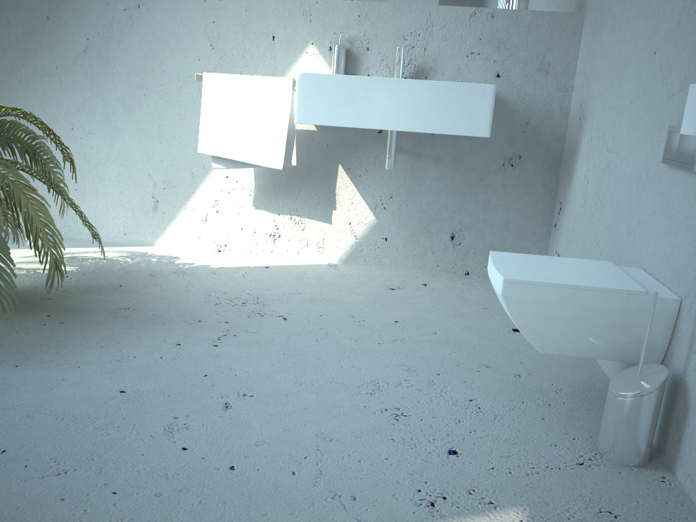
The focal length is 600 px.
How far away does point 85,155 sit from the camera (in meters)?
3.03

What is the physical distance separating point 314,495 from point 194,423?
41 cm

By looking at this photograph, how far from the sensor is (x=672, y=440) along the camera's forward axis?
4.79 ft

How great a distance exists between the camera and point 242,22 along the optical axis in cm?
278

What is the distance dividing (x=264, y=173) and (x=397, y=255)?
767 mm

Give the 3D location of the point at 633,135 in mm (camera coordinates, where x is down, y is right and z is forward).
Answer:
(-397, 904, 1910)

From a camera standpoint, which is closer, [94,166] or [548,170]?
[548,170]

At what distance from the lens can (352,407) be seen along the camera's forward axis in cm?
164

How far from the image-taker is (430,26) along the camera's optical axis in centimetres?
270

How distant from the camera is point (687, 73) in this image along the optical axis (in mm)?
1562

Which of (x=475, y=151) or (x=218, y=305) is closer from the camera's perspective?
(x=218, y=305)

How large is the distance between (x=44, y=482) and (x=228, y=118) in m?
1.82

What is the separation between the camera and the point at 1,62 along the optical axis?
9.71 feet

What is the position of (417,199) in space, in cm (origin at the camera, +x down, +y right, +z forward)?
(-30, 34, 290)

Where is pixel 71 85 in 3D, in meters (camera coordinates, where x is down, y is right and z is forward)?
(-0.86, -1.35, 2.95)

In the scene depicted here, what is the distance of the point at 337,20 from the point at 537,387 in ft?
6.04

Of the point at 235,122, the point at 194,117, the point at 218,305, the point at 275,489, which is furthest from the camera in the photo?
the point at 194,117

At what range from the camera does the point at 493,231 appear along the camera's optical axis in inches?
114

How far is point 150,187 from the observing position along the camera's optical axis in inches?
120

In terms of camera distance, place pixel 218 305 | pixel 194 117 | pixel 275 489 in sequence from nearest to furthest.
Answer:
pixel 275 489, pixel 218 305, pixel 194 117

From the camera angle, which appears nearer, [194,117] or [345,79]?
[345,79]

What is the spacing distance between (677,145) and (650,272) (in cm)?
36

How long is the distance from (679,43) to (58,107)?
2.70 metres
